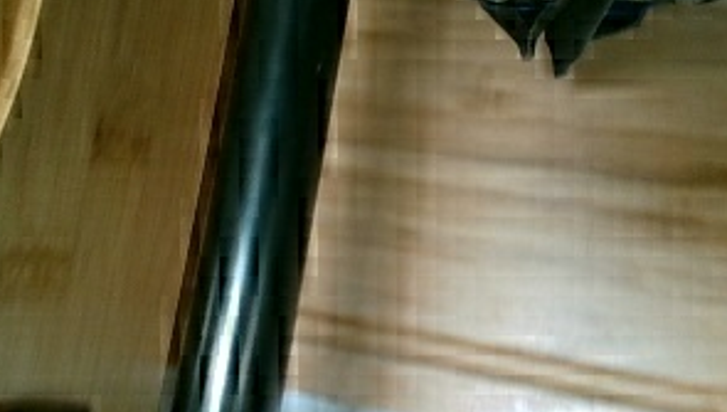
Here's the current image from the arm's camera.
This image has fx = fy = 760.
Where along the depth axis is pixel x=666, y=218, counting from the camera?
1) 34.5 cm 2) 11.1 cm 3) 60.8 cm 4) 19.5 cm
4

Where along the depth axis is pixel x=198, y=405, counting from the camera?
1) 23.4 cm 2) 15.1 cm
2

Where along the depth axis is pixel x=324, y=208, counting from the camera?
1) 22.9 cm 2) 5.6 cm 3) 46.4 cm 4) 11.3 cm
1

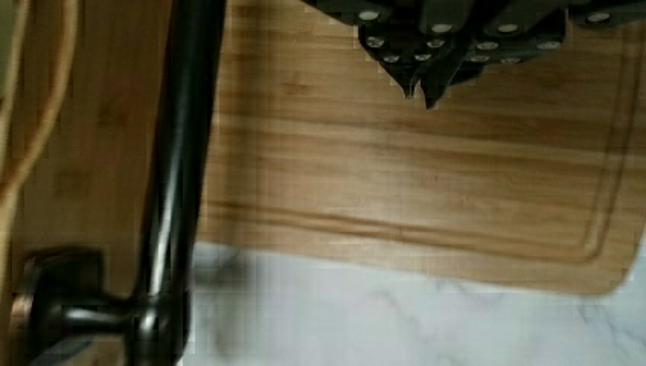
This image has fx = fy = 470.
Where along the depth axis is pixel x=380, y=185, counting from the camera?
1) 26.0 cm 2) 9.2 cm 3) 15.5 cm
1

Where along the depth axis is pixel x=47, y=183, counting from the camera?
1) 20.4 cm 2) 33.3 cm
1

Where along the depth axis is pixel x=150, y=208, counting from the camera?
1) 20.7 cm 2) 11.7 cm
1

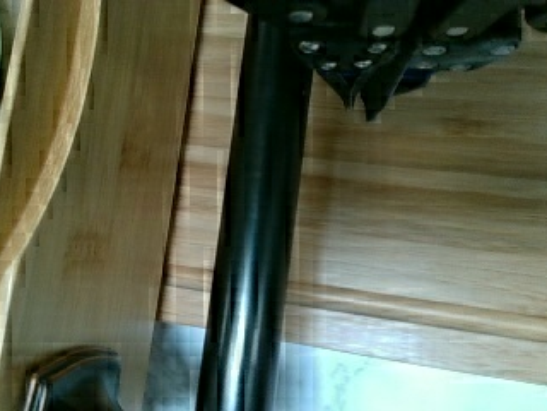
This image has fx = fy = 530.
Where along the depth axis is pixel x=341, y=312, counting from the camera?
1) 82.2 cm 2) 41.6 cm 3) 21.1 cm 4) 162.2 cm
3

Where along the depth axis is pixel x=205, y=293, counting from the camera?
1) 20.9 cm 2) 44.2 cm
1

Where along the depth axis is pixel x=409, y=146, counting from the camera?
1) 9.8 cm 2) 14.5 cm 3) 31.7 cm 4) 21.5 cm
4

